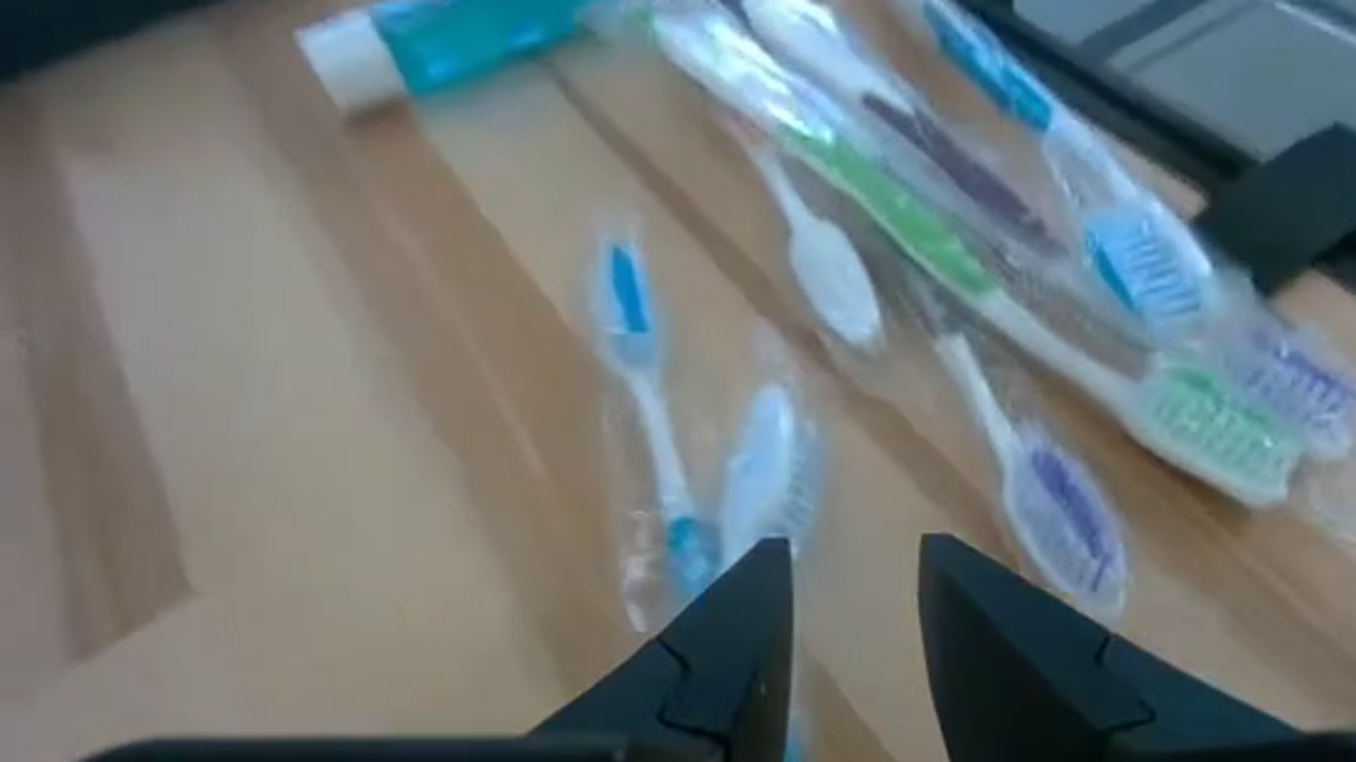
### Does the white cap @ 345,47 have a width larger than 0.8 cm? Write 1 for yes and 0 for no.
1

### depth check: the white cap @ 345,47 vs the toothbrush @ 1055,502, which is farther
the white cap

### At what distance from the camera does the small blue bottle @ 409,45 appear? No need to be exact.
22 cm

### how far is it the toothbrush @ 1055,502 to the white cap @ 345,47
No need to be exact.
22 cm

